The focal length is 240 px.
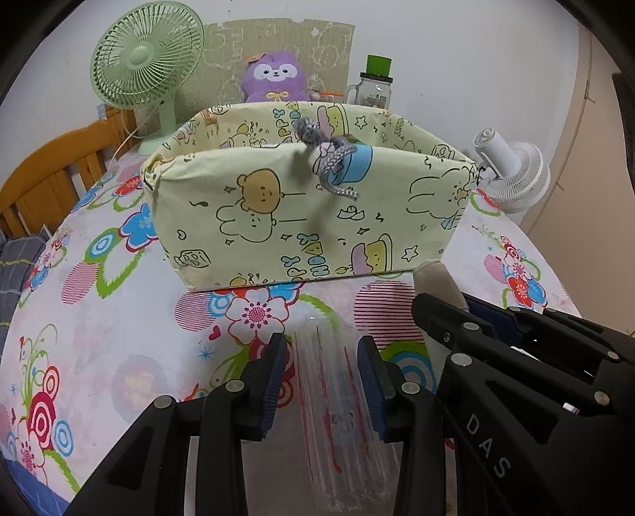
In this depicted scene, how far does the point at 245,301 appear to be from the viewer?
0.525 feet

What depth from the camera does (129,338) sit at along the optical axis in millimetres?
128

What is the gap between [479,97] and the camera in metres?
0.51

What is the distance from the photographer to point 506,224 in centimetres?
27.2

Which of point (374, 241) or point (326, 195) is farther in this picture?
point (374, 241)

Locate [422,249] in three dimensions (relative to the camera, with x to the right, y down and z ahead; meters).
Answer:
(0.075, -0.020, 0.166)

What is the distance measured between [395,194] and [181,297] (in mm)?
156

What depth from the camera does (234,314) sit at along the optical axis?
0.15 metres

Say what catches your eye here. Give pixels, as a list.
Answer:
- flowery counter (99,337)
- gray cord (330,159)
- clear plastic bag (337,417)

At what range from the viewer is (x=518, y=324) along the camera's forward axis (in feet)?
0.29

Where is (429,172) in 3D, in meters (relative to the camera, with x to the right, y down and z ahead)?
(0.059, -0.057, 0.114)

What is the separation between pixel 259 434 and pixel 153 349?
113mm

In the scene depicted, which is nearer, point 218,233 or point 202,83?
point 218,233

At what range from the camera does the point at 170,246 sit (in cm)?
11.7

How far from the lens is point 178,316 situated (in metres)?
0.14

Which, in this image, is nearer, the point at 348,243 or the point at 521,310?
the point at 521,310

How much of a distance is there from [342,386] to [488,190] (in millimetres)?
781

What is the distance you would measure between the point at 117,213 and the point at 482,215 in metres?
0.48
